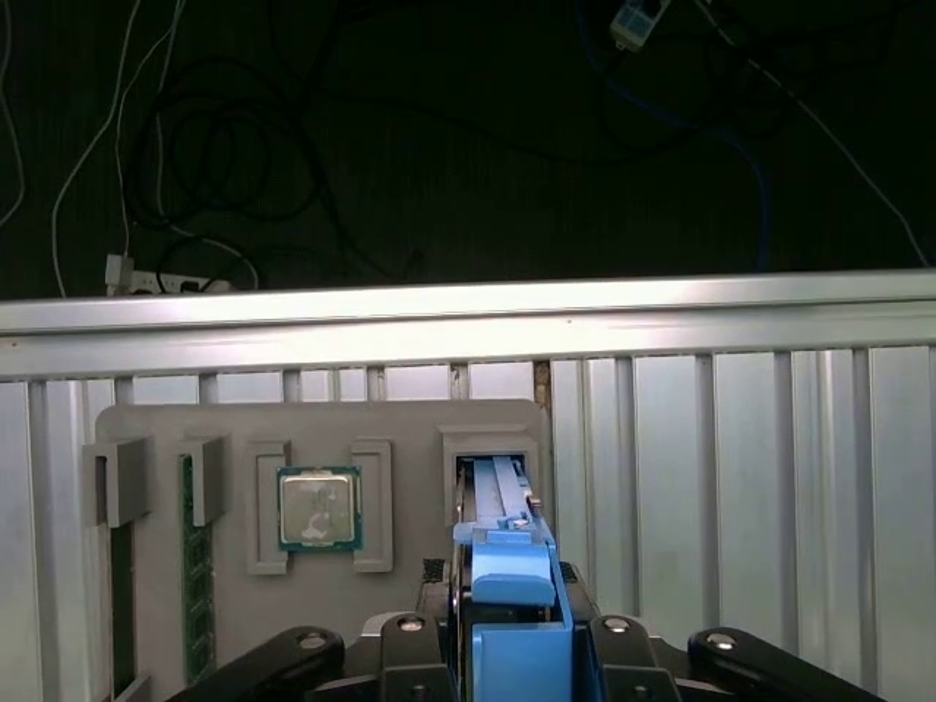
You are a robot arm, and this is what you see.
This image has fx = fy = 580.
Would you mind estimating how wide the square chip at (x=319, y=497) is? Roughly is fine.
35 millimeters
What's the camera depth reading for the square chip at (x=319, y=497)? Roughly is fine.
258 millimeters
